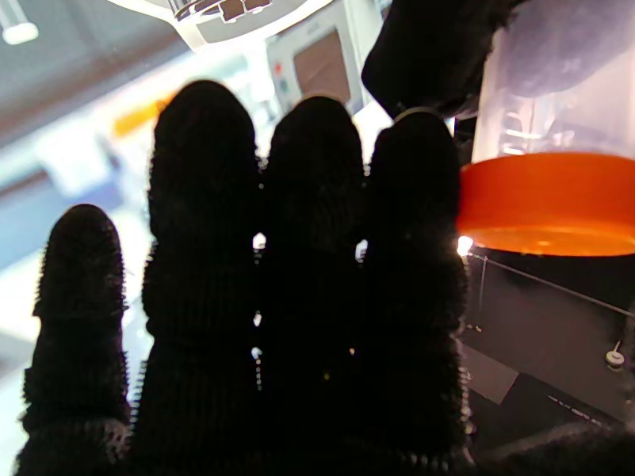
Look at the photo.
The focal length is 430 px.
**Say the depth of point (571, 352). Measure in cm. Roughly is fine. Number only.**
286

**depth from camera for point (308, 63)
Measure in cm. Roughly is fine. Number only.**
87

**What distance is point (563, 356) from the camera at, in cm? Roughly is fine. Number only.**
286

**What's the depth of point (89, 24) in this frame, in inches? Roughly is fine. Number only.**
21

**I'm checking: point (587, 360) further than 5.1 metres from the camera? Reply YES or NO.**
NO

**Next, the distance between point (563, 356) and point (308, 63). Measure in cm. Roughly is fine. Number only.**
275

